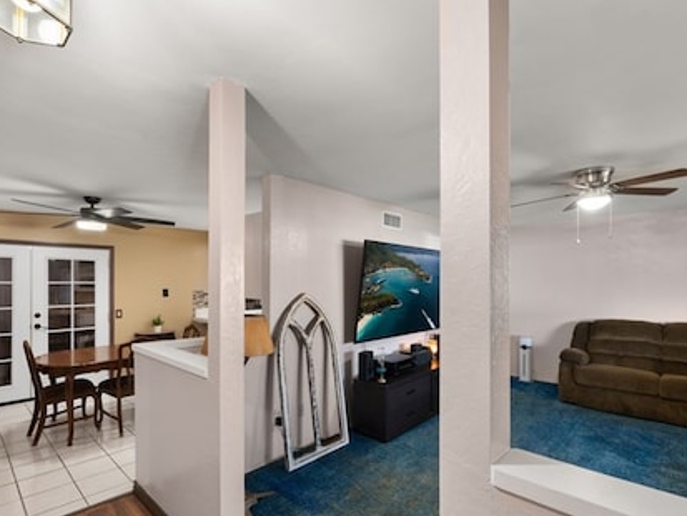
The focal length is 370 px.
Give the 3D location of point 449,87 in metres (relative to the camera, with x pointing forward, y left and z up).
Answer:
(0.90, -0.25, 0.39)

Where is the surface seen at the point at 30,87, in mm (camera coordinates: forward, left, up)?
(1781, 1477, 789)

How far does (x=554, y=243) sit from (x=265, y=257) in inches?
170

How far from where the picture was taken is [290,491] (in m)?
2.51

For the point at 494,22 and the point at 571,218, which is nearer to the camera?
the point at 494,22

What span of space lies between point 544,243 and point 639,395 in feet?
7.52

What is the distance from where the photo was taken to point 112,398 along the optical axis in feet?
14.9

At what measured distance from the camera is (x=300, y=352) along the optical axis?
3.22m

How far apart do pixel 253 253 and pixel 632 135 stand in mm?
2925

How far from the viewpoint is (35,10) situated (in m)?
0.96

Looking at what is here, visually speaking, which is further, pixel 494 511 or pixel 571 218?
pixel 571 218

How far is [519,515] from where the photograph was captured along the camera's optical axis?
732 millimetres

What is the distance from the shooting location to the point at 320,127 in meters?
2.24

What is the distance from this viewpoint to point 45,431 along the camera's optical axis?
3486 millimetres

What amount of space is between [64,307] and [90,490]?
120 inches

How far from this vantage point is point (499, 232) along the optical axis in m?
0.85

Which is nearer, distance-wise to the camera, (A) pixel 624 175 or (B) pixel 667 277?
(A) pixel 624 175

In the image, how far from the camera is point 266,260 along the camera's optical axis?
301 centimetres

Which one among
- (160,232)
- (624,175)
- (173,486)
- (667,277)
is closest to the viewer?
(173,486)

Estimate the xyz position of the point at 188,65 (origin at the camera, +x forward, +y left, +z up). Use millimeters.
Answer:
(1638, 666, 809)

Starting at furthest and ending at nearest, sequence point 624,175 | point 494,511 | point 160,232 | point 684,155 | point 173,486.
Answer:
point 160,232
point 624,175
point 684,155
point 173,486
point 494,511

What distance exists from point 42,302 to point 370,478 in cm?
450

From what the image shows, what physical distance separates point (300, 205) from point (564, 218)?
12.5 ft
